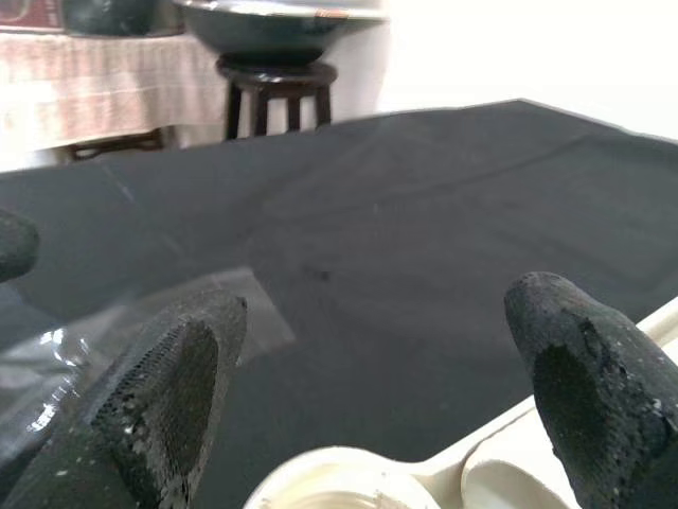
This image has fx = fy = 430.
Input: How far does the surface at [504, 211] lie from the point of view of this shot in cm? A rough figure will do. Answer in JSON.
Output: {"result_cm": 40}
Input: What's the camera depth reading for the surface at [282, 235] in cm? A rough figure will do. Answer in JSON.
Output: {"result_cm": 33}
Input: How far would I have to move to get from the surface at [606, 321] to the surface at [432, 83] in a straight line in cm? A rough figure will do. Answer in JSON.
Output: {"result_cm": 86}
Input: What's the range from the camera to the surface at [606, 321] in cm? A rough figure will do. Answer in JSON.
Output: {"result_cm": 7}
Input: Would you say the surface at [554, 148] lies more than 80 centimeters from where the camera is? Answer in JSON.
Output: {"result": false}
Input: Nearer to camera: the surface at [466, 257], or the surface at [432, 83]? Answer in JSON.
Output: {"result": "surface at [466, 257]"}
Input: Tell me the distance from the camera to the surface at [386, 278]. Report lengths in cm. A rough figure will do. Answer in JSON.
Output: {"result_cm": 30}
